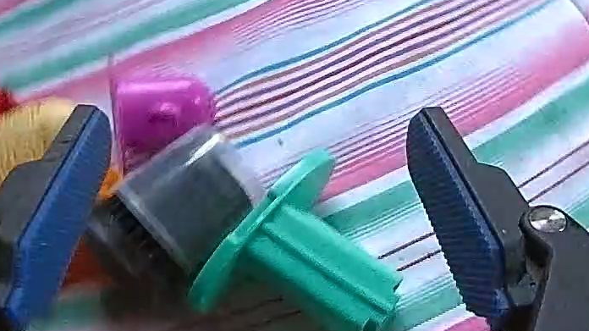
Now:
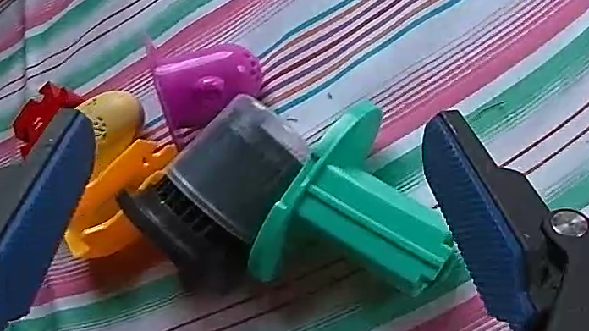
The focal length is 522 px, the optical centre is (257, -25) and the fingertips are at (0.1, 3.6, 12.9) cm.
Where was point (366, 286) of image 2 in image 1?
out of view
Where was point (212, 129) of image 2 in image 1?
[170, 153]
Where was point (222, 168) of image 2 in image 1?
[176, 193]
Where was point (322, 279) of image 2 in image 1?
[254, 319]
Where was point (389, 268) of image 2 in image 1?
[336, 310]
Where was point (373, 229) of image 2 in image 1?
[323, 271]
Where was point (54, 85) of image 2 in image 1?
out of view
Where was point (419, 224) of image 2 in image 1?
[369, 270]
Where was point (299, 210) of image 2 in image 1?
[250, 245]
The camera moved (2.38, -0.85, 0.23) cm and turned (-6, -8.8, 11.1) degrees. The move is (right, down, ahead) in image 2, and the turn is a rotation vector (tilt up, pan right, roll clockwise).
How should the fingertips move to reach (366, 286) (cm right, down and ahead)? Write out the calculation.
Same point in image 1: out of view, so can't triangulate
Estimated depth ~ 16.3 cm
Right of the camera ~ 4.0 cm
Down from the camera ~ 11.4 cm
Offset = (right, down, depth) - fingertips = (4.0, 11.4, 16.3) - (0.1, 3.6, 12.9) = (3.9, 7.8, 3.4) cm
If I closed now, would that point be between the fingertips? no
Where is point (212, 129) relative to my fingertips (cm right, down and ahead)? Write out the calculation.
Same point in image 1: (170, 153)
Lens distortion: small
Corrected for the turn = (170, 153) rotated by (6, 8.8, -11.1) degrees = (281, 98)
Disparity in x = 281 - 212 = 69 px
Pixels from centre = 281 - 257 = 24 px
Depth = (focal length * move right - pixels from centre * move ahead) / disparity = (522 * 2.38 - 24 * 0.23) / 69 = (1242.36 - 5.52) / 69 = 1236.84 / 69 = 17.9 cm
Right of the camera ~ -1.6 cm
Down from the camera ~ 5.4 cm
Offset = (right, down, depth) - fingertips = (-1.6, 5.4, 17.9) - (0.1, 3.6, 12.9) = (-1.7, 1.8, 5.0) cm
If I closed now, would that point be between the fingertips? no
